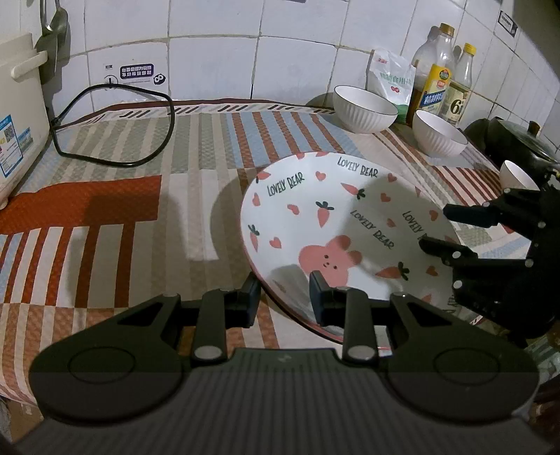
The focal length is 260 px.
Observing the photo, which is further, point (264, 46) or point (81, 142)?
point (264, 46)

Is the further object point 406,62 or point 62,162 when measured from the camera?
point 406,62

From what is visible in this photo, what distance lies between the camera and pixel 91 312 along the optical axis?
15.6cm

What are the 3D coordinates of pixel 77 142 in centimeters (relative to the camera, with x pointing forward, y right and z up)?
(29.3, -30.9, 11.1)

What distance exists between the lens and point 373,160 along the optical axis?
36.3 cm

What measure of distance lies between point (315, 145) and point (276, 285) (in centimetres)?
25.9

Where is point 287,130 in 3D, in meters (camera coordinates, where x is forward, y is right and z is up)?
(0.383, 0.009, 0.131)

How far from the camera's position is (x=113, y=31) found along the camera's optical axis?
0.272 metres

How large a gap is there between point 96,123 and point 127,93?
7.7 centimetres

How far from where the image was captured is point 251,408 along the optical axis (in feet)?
0.138

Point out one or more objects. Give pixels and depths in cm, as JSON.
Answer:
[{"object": "plate", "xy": [336, 231], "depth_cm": 22.7}]

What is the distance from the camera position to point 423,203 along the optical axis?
0.753ft

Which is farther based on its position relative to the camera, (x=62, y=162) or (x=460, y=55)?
(x=460, y=55)

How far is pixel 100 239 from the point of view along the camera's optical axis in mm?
202

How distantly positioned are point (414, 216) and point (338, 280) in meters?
0.104

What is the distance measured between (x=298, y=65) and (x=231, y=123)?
0.175 metres

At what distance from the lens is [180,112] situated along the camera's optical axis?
38.3cm

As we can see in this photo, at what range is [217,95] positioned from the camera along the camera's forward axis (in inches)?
16.66
